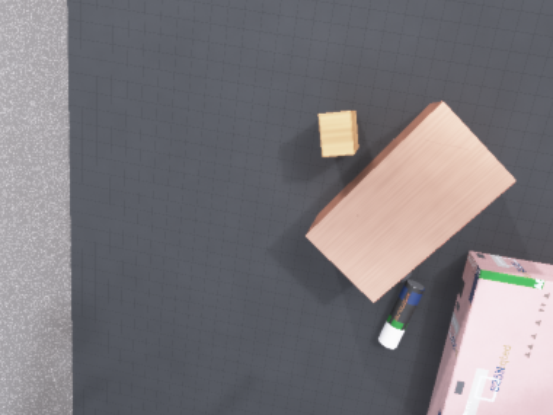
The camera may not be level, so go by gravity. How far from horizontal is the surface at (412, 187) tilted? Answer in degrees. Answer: 0°.
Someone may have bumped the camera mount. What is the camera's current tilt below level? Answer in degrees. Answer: 72°.
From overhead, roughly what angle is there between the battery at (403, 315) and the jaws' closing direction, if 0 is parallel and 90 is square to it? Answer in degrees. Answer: 69°.
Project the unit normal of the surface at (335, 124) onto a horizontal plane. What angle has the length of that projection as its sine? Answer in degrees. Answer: 0°.
